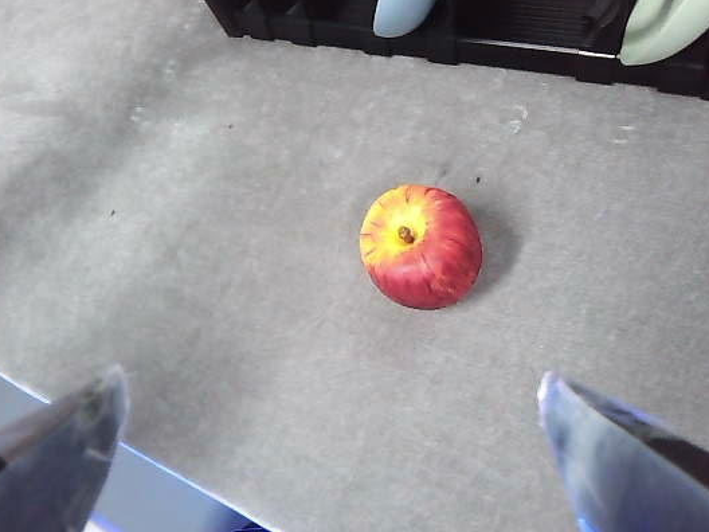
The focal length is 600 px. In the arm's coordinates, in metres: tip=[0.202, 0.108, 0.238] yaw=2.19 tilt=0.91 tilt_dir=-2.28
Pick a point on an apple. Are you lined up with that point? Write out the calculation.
Apple: at (422, 250)
Going straight down, the gripper lands at: (459, 518)
Error right in the picture ≈ 0.000 m
Error up in the picture ≈ 0.128 m
Picture right, in the arm's axes = (cos(yaw), sin(yaw)) = (cos(2.19), sin(2.19)) = (-0.580, 0.814)
Picture up, in the arm's axes = (-sin(yaw), cos(yaw)) = (-0.814, -0.580)
Move = error right × picture right + error up × picture up = 0.000 × (-0.580, 0.814) + 0.128 × (-0.814, -0.580) = (-0.104, -0.074) m
Target = tip + move = (0.202, 0.108) + (-0.104, -0.074) = (0.098, 0.034) m
Distance to move = √((-0.104)² + (-0.074)²) = 0.128 m
Lined up (within 0.02 m)? 0.128 ≥ 0.02, so no
